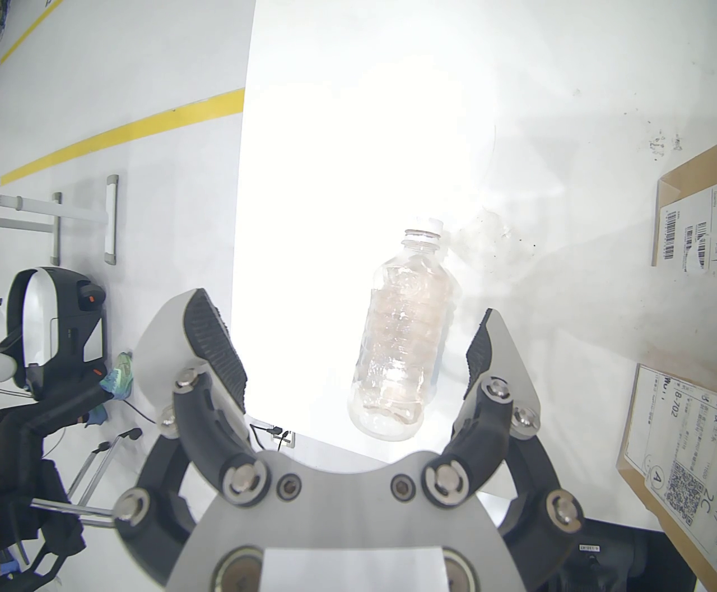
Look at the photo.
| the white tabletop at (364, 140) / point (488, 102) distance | 11.6 cm. |
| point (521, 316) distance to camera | 22.6 cm. |
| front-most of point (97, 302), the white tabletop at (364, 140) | The white tabletop at (364, 140). |
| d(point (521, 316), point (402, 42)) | 28.4 cm. |
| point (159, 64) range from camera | 123.8 cm. |
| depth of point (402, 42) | 24.8 cm. |
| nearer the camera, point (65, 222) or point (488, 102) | Point (488, 102). |
